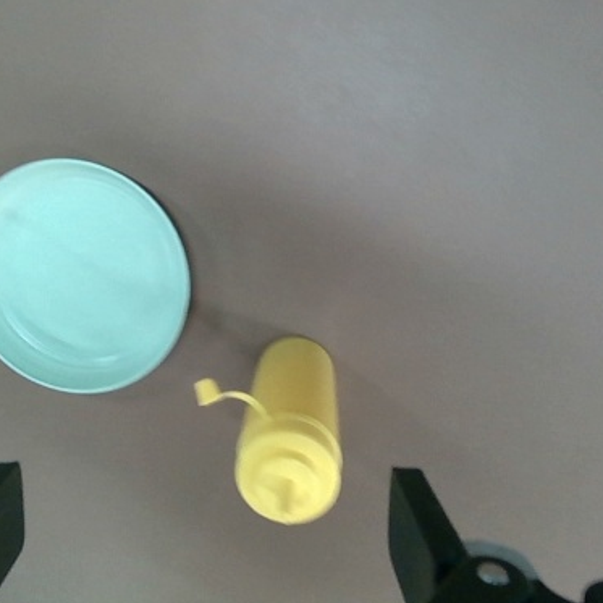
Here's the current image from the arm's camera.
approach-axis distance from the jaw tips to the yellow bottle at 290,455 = 19.3 centimetres
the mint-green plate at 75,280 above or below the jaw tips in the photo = above
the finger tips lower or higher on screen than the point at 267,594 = higher
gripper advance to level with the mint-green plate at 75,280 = 37.3 centimetres
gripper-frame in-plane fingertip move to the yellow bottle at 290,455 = right: 3.4 centimetres, down: 8.0 centimetres
